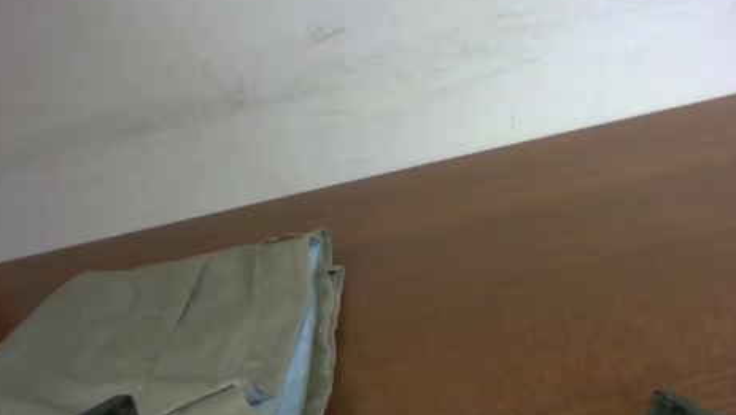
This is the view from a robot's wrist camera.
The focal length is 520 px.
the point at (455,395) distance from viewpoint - 30.8cm
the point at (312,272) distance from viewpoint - 42.3cm
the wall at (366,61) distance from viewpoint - 58.9cm
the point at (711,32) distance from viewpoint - 56.7cm
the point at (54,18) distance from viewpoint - 57.6cm
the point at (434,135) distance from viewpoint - 62.4cm
